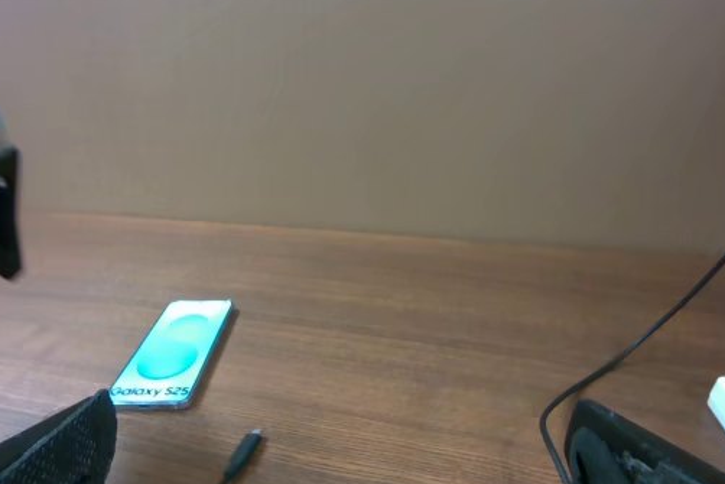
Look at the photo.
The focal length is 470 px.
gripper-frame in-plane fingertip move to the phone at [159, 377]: left 0.15 m, down 0.18 m
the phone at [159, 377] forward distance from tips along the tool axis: 0.22 m
